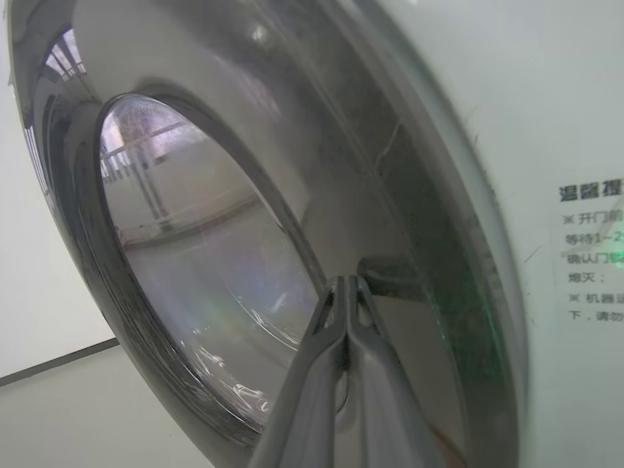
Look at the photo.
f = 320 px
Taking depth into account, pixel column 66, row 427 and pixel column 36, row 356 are 55.6cm apart.
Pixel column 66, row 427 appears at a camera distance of 103.1cm.
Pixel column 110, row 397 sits 110.1cm from the camera.
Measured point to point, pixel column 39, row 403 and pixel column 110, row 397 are 36.6cm apart.
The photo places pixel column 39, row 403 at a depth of 121.6cm.
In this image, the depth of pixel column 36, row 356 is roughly 140.5cm.
